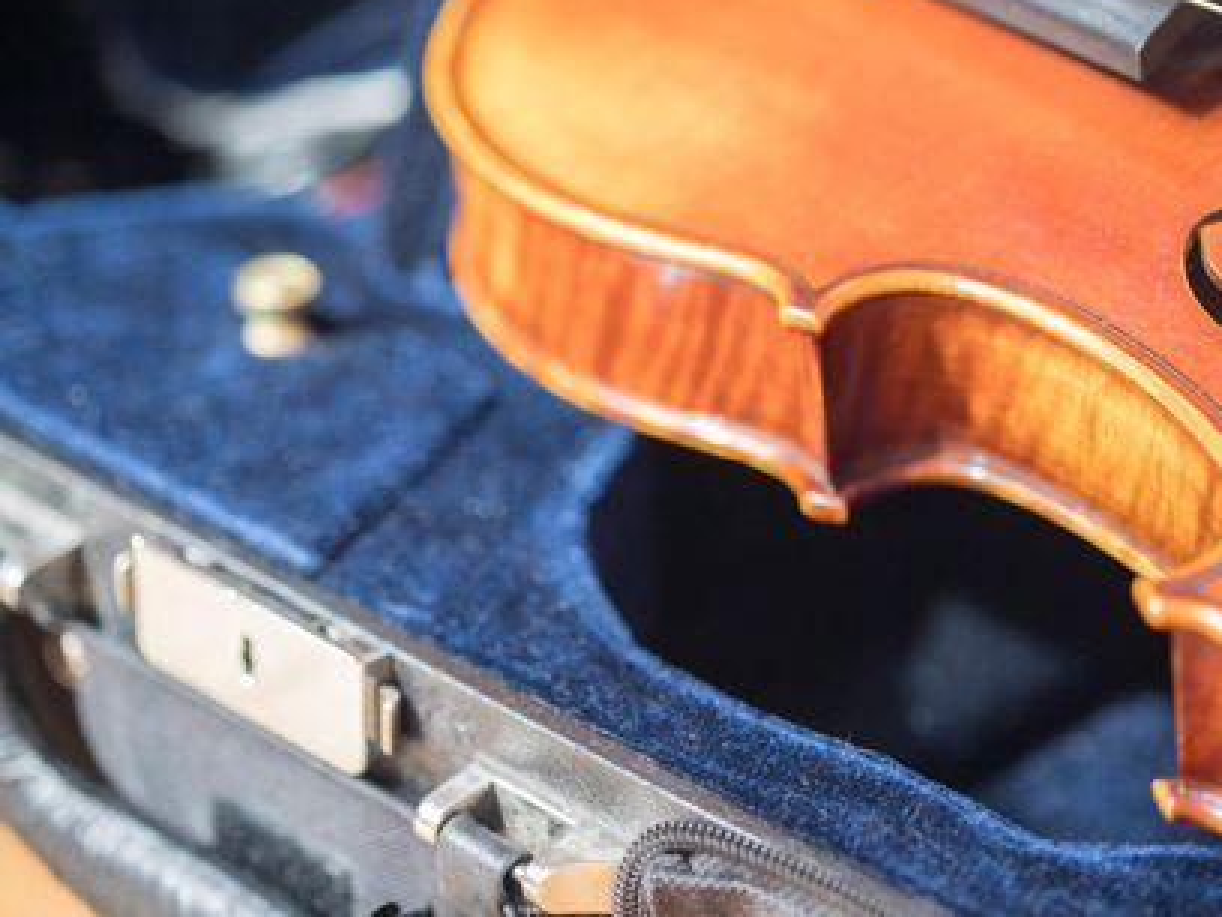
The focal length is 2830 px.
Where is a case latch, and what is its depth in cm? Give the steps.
Pixel: (259, 660)
Edge pixels: (118, 573), (393, 741)
Size in the image = sqrt((393 - 118)^2 + (741 - 573)^2) = 322 px
Actual size: about 5.4 cm
Depth = focal length * actual size / size in the image = 2830 * 5.4 / 322 = 47.5 cm
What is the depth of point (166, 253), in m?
0.593
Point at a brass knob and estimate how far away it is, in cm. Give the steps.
Pixel: (277, 304)
Edge pixels: (268, 358), (283, 256)
Size in the image = sqrt((283 - 268)^2 + (358 - 256)^2) = 103 px
Actual size: about 2.0 cm
Depth = focal length * actual size / size in the image = 2830 * 2.0 / 103 = 55.0 cm
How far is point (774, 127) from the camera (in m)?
0.486
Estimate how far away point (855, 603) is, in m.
0.577
